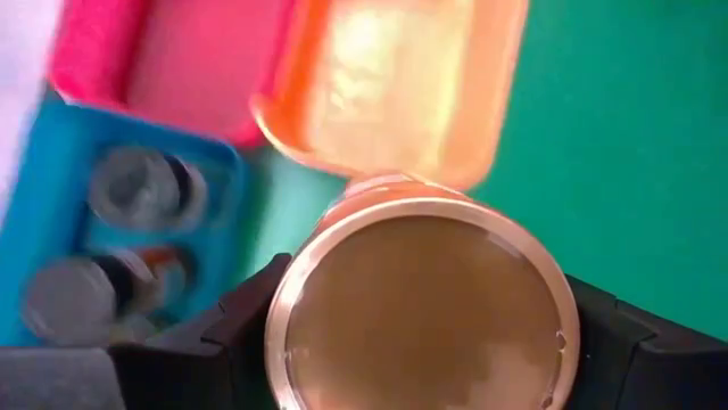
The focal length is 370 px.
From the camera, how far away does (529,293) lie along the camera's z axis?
0.072 meters

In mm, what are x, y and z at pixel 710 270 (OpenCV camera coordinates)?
(300, 54, 318)

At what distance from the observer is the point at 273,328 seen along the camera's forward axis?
0.227 feet

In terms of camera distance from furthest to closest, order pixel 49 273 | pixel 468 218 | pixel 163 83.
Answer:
pixel 163 83
pixel 49 273
pixel 468 218

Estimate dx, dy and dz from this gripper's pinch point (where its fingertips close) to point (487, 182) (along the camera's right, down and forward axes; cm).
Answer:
(9.0, -4.1, 19.7)

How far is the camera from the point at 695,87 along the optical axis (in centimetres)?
32.6

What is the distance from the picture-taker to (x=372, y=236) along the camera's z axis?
0.072 m

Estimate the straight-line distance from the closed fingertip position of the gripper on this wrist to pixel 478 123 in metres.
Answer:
0.172

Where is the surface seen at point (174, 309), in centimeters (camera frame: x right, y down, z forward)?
(-14.7, 7.6, 27.9)

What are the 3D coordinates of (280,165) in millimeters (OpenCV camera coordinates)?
(-69, -35, 294)

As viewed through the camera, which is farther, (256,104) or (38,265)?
(38,265)

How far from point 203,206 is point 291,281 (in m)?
0.173

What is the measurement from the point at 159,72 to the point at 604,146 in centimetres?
37.6

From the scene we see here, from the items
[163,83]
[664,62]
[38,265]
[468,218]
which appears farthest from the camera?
[664,62]

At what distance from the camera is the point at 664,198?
1.045 feet

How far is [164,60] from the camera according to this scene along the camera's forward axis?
29.1 centimetres

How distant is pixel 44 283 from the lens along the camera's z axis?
176mm

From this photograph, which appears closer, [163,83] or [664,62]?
[163,83]

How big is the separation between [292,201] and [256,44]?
0.426 feet

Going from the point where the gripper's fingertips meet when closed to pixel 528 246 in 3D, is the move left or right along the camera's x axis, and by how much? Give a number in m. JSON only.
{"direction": "right", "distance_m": 0.021}

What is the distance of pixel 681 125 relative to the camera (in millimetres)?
323

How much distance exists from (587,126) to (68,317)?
0.384 meters

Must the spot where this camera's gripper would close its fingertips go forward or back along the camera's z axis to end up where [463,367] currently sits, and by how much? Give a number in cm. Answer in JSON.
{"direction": "back", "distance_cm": 3.7}

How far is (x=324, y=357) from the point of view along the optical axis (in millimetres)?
71

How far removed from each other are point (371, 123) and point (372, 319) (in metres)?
0.244

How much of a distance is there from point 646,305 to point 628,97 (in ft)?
0.595

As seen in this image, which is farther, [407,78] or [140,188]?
[407,78]
